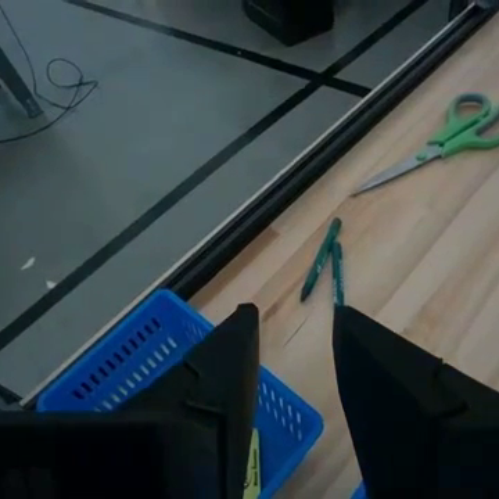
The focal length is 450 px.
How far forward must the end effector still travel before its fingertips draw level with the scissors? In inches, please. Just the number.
13.6
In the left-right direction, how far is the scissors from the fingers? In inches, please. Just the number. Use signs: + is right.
7.0
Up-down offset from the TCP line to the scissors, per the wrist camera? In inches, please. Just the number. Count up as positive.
0.5
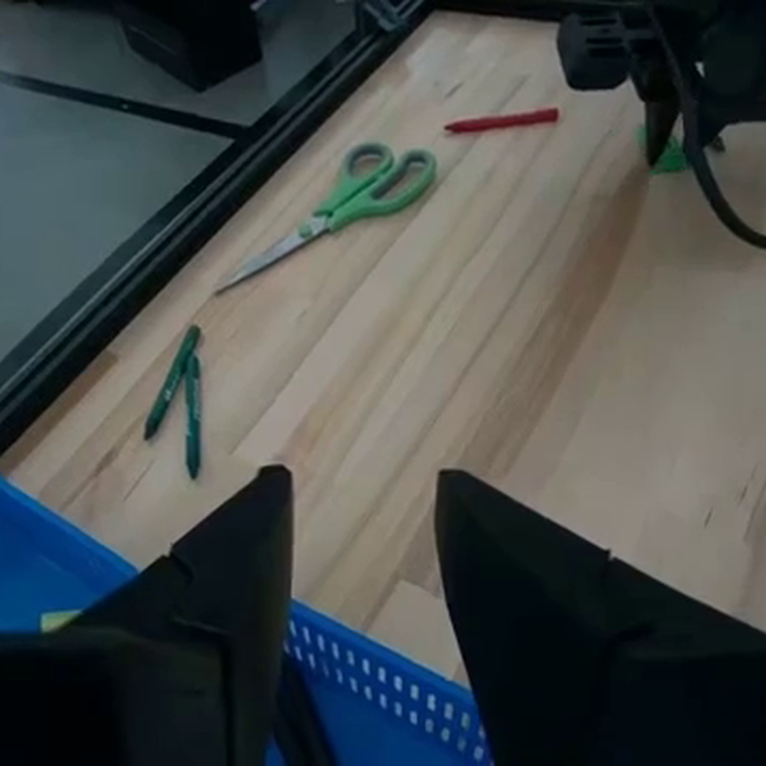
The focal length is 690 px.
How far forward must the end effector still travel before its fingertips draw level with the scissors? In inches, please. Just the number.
16.7
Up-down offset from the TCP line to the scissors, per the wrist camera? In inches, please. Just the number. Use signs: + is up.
0.6
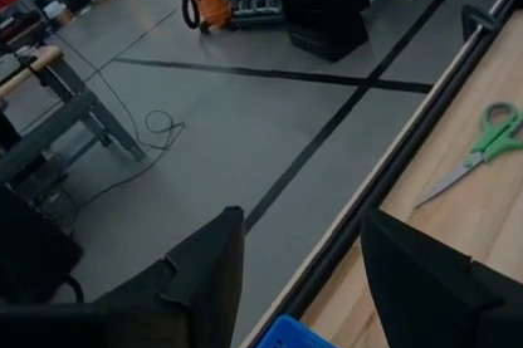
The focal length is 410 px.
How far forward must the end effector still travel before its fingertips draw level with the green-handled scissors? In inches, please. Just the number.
13.9
